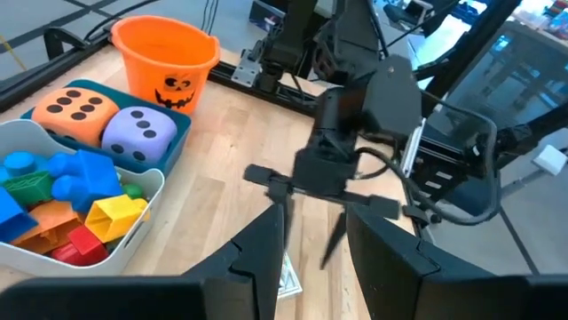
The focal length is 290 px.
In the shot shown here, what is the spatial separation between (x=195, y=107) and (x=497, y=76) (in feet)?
5.011

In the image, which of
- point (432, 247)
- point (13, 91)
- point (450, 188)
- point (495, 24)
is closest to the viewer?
point (432, 247)

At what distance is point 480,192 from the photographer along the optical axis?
48.81 inches

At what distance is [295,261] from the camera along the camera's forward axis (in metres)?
0.425

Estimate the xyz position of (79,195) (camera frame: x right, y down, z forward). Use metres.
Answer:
(-0.210, 0.033, 0.289)

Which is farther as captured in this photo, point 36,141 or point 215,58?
point 215,58

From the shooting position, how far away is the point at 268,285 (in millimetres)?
73

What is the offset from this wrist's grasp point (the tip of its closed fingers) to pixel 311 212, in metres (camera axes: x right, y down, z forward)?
(0.033, 0.066, 0.391)

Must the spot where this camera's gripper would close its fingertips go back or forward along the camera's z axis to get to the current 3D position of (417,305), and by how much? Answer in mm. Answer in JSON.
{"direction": "back", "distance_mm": 51}

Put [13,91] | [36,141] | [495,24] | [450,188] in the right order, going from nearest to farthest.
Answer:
[36,141] < [13,91] < [495,24] < [450,188]

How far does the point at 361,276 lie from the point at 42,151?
43.4cm

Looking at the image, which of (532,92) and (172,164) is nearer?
(172,164)

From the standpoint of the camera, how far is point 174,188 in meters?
0.441

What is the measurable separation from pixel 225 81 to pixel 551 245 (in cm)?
273.0

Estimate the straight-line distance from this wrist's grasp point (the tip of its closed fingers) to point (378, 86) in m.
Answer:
0.189

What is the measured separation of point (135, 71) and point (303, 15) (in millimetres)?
324

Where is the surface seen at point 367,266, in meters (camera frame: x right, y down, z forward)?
(0.024, 0.030, 0.084)

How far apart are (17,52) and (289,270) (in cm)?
220.5

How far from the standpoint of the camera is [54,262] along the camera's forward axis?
25.7 cm

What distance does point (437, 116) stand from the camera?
5.194 ft

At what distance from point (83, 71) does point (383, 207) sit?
59.2 centimetres

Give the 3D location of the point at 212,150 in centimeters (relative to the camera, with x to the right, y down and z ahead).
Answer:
(-13.4, -2.2, 52.1)

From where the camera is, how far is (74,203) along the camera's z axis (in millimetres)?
292

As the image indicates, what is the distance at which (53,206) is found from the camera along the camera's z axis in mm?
295

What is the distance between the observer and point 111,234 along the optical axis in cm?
28.9

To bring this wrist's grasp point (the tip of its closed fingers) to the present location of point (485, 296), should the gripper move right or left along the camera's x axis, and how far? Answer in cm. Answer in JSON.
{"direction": "right", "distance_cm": 1.9}

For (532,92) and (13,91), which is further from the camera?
(532,92)
